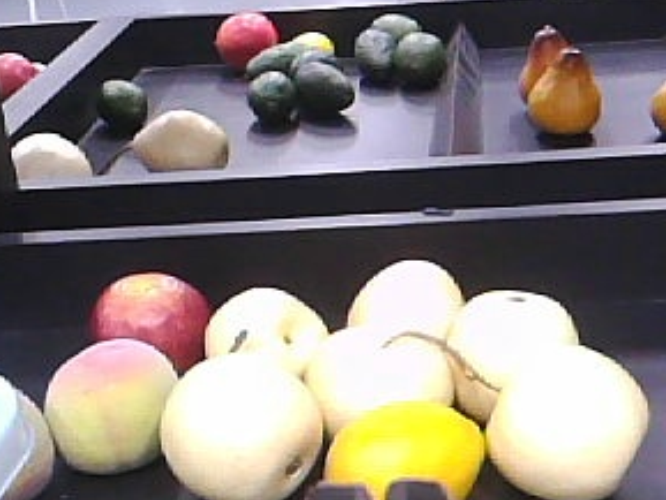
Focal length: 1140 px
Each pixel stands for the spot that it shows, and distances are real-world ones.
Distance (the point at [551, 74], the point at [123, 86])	489 mm
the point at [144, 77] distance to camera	1538 mm
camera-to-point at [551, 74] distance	1149 mm
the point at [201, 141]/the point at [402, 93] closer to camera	the point at [201, 141]
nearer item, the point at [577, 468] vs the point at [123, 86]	the point at [577, 468]
